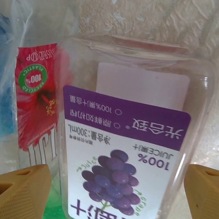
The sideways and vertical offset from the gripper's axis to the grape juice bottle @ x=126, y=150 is 0 centimetres right and 2 centimetres up.
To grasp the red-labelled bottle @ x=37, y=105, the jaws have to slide left.
